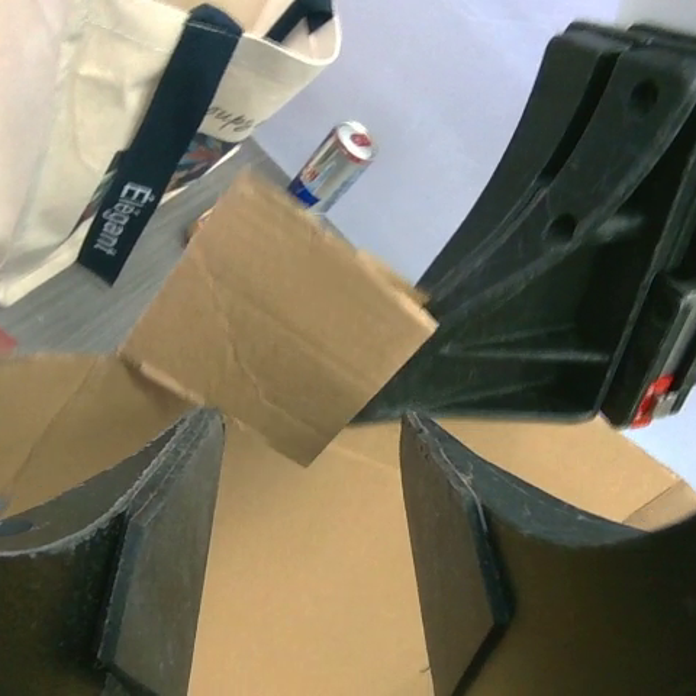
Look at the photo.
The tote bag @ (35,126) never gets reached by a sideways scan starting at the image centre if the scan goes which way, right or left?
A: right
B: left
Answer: A
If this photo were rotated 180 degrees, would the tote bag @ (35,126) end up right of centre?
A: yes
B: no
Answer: A
